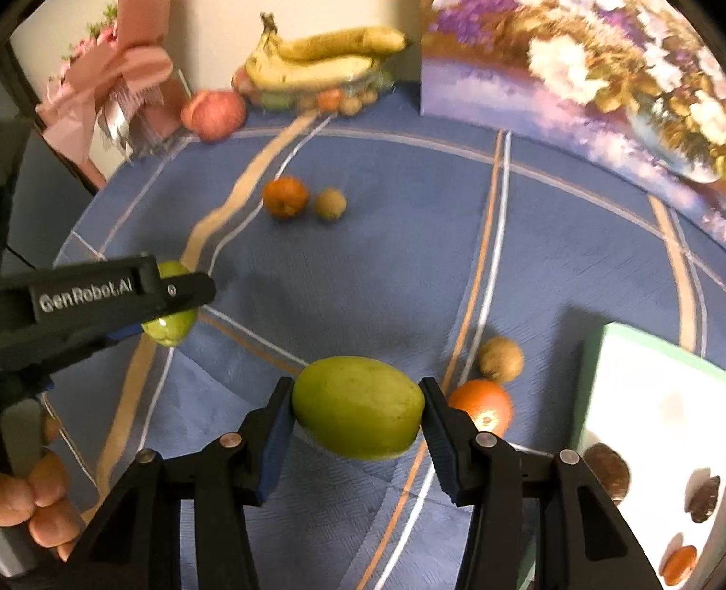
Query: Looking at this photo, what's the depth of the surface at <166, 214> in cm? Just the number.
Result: 26.8
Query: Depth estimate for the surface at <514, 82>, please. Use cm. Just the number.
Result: 20.9
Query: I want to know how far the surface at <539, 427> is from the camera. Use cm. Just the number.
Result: 13.8
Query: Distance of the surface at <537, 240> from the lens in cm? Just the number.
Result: 18.9
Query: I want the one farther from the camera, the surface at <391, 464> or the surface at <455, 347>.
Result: surface at <455, 347>
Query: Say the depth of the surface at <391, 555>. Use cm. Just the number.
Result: 11.6
